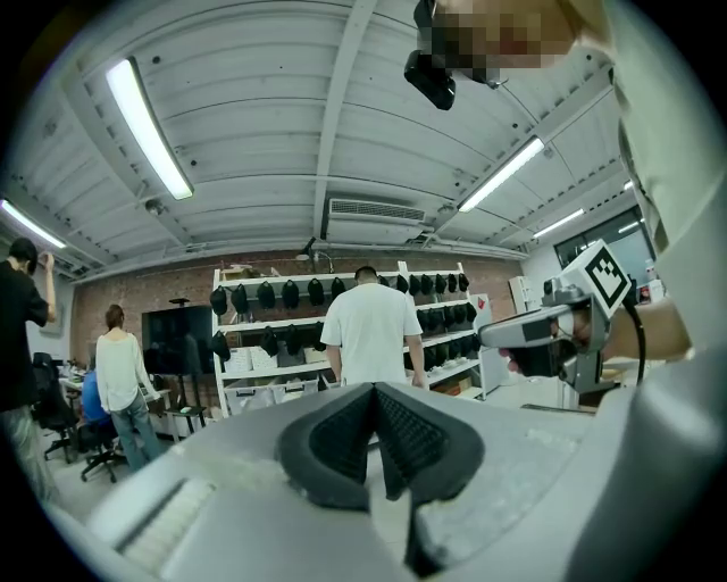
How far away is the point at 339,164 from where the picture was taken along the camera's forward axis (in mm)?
1462

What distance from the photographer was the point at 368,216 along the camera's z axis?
6.354ft

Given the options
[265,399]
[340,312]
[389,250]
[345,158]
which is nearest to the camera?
[340,312]

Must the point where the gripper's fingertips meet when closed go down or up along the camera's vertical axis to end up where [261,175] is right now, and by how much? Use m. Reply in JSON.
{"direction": "up", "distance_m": 1.170}

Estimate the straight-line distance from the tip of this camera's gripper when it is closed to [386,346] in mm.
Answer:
918

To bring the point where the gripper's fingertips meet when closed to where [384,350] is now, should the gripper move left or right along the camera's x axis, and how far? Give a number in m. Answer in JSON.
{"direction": "right", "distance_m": 0.084}

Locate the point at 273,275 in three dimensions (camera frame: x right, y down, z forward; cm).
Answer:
(-96.5, -21.5, 159.1)

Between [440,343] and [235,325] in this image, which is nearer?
[235,325]

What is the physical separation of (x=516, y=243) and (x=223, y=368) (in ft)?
20.610

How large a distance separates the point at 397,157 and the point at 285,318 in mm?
2207

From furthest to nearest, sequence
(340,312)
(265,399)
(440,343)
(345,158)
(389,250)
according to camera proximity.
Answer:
(389,250) > (440,343) > (345,158) > (265,399) > (340,312)

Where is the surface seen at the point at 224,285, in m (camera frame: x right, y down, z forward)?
(-1.356, -0.104, 1.331)

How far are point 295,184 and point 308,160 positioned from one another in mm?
343

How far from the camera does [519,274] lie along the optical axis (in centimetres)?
392.1

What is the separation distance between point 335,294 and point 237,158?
63.75 inches

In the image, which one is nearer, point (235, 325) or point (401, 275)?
point (235, 325)

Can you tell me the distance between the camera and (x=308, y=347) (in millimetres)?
1596

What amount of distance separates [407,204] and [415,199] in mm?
127

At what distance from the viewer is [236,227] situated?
2.000 meters

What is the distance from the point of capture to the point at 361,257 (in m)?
2.562

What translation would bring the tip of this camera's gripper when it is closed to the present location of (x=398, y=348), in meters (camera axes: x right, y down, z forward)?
(0.171, 0.263, 0.912)

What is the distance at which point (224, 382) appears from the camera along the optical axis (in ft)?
3.872

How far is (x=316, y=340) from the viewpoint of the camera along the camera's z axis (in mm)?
1467

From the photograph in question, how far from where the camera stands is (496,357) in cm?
217.9

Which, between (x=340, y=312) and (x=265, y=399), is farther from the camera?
(x=265, y=399)

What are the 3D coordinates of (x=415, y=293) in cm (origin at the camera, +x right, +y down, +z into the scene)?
(52.6, -3.5, 191.5)

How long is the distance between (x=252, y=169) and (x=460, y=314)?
2.816 meters
